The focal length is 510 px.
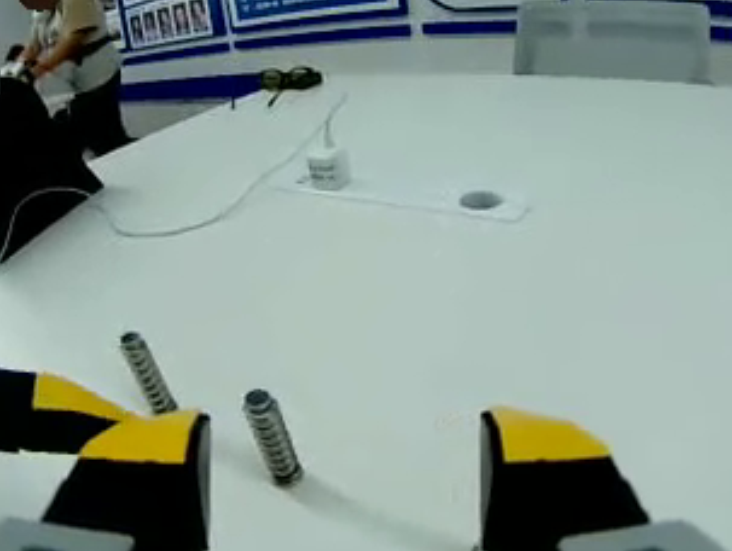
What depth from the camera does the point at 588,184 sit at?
472 millimetres

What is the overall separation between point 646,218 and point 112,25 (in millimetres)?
4085

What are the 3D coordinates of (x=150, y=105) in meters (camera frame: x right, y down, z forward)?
(-1.663, -1.262, 3.497)

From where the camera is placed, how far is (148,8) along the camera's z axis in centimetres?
295.5

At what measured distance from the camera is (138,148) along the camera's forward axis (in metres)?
0.824

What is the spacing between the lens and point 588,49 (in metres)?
0.884

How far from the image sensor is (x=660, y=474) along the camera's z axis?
20.0 centimetres

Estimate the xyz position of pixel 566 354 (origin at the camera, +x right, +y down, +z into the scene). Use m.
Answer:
(0.118, 0.050, 0.285)

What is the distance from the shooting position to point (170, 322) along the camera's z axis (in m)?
0.365

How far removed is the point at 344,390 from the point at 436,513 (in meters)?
0.099

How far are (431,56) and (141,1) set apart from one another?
2258 millimetres

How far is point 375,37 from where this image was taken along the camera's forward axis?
226.6cm

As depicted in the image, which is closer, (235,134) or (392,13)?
(235,134)

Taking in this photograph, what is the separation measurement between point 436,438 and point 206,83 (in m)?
3.272

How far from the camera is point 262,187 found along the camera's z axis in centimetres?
57.9

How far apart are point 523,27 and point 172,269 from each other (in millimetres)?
904

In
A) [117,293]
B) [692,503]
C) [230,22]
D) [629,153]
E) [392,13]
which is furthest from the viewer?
[230,22]

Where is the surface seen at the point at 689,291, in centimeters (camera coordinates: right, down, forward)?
(22.7, 2.1, 30.7)

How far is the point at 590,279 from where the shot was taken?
34.3 cm

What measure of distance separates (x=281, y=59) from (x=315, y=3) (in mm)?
413

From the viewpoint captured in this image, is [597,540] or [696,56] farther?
[696,56]

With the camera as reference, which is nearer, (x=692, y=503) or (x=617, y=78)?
(x=692, y=503)

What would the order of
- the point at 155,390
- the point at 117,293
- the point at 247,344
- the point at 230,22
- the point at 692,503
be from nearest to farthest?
1. the point at 692,503
2. the point at 155,390
3. the point at 247,344
4. the point at 117,293
5. the point at 230,22
